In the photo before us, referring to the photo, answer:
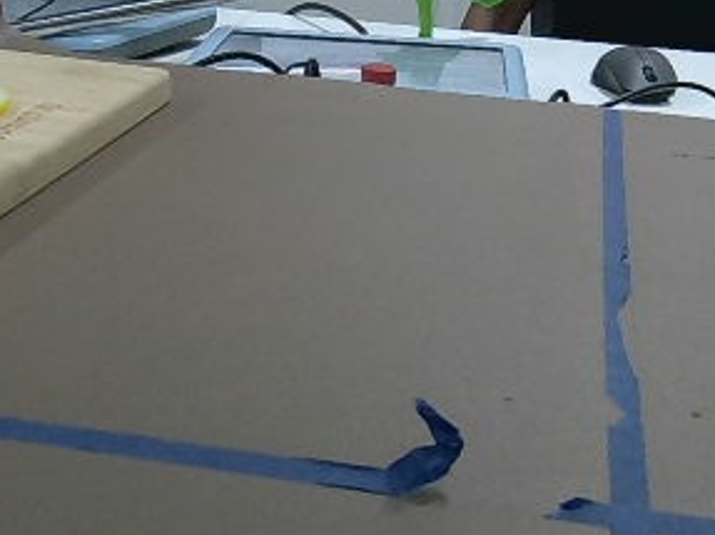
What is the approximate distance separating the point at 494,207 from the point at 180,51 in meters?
0.746

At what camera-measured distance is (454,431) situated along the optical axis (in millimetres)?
297

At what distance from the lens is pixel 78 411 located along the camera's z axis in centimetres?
32.1

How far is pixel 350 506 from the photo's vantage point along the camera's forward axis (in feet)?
0.943

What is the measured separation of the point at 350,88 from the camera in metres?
0.659

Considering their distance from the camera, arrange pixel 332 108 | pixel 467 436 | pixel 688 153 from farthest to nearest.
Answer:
pixel 332 108 > pixel 688 153 > pixel 467 436

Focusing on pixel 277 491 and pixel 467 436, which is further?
pixel 467 436

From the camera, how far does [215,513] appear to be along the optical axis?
282 mm

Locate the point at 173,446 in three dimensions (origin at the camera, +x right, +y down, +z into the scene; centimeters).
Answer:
(-4.9, 4.8, 30.8)

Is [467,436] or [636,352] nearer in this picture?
[467,436]

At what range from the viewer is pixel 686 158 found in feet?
1.878

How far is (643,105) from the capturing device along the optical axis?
1.067 meters

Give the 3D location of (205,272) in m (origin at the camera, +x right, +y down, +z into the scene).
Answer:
(-0.054, 0.002, 0.412)

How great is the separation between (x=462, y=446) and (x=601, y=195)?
0.245 meters

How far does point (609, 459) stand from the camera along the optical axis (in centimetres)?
31.5

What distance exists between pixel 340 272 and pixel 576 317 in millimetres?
86

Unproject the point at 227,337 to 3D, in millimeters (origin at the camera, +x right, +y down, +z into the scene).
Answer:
(-41, 22, 369)

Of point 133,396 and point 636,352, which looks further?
point 636,352

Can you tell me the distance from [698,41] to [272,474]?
4.944 ft

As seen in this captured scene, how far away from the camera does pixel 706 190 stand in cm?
53.0

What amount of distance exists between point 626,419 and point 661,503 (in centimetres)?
4.2

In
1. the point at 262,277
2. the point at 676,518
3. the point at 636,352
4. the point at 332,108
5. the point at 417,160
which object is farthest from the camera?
the point at 332,108

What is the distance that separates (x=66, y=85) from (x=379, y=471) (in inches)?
13.17
